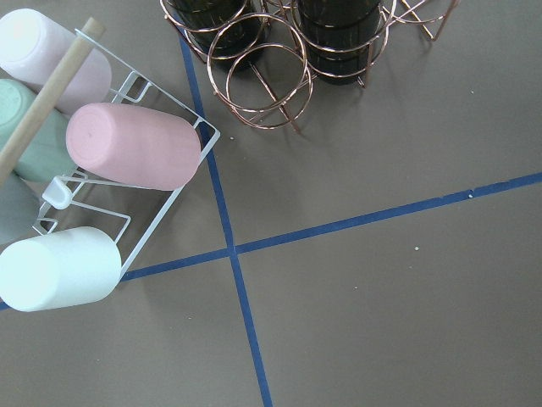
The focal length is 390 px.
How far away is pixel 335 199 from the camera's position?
0.432 meters

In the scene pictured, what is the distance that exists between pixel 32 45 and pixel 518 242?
0.487 metres

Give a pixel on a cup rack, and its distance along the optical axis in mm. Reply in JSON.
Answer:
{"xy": [58, 193], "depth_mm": 311}

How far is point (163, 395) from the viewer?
454 mm

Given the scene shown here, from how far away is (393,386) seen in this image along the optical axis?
413 mm

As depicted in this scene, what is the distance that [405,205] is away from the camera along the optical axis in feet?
1.378

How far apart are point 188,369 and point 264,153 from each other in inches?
10.33

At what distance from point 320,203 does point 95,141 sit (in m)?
0.236

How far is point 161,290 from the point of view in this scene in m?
0.460

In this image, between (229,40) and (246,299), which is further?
(246,299)

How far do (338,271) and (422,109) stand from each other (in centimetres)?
19.6

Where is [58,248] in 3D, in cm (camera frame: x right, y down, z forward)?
(-17.3, 3.5, 32.0)

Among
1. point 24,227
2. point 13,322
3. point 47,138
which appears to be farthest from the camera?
point 13,322

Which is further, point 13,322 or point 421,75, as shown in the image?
point 13,322

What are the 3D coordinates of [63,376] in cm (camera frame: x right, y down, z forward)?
(-25.3, 20.9, 47.6)

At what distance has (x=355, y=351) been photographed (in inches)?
16.58

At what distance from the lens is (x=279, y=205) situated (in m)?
0.442

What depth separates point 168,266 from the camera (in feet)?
1.510
